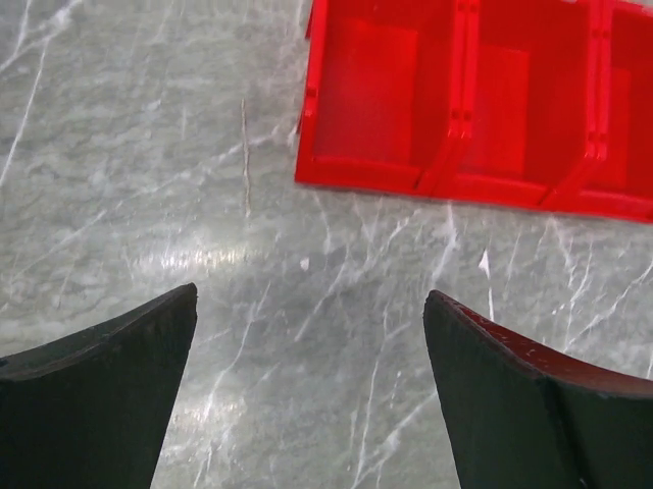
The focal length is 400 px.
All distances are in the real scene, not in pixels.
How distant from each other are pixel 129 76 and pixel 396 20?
248 millimetres

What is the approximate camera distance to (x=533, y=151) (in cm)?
38.6

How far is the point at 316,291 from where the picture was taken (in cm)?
36.2

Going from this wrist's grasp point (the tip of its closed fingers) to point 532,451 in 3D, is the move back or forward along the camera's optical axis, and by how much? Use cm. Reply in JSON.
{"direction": "back", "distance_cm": 7.7}

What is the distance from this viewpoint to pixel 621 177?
0.417 m

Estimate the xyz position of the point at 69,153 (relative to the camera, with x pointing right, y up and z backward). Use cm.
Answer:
(-21.5, 7.9, -33.3)

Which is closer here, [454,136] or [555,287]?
[454,136]

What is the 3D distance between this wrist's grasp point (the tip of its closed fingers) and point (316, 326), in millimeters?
218

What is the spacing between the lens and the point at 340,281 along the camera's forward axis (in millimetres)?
366

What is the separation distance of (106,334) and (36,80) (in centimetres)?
34.3

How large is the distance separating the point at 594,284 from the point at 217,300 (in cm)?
37.7

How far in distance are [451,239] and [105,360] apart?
345 mm

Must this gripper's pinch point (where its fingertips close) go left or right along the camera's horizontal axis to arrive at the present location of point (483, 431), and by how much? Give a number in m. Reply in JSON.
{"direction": "right", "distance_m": 0.043}

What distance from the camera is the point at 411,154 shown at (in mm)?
376

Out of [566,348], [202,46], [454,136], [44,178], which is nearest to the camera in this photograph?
[454,136]

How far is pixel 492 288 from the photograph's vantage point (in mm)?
390

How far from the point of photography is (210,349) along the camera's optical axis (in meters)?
0.345

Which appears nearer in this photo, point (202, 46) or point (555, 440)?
point (555, 440)

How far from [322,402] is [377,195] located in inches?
7.74

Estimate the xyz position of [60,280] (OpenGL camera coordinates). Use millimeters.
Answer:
(-219, -28, -328)

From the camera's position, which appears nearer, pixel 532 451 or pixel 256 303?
pixel 532 451

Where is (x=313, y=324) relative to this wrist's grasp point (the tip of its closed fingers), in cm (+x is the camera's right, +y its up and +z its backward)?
(-0.4, -5.2, -21.1)

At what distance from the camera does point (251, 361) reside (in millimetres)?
350

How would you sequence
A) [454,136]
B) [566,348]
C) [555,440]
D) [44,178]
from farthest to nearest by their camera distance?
[566,348] → [44,178] → [454,136] → [555,440]

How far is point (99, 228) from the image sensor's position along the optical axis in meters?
0.334

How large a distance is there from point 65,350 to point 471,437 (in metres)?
0.096

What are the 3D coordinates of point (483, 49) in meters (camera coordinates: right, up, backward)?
(0.159, 0.199, -0.398)
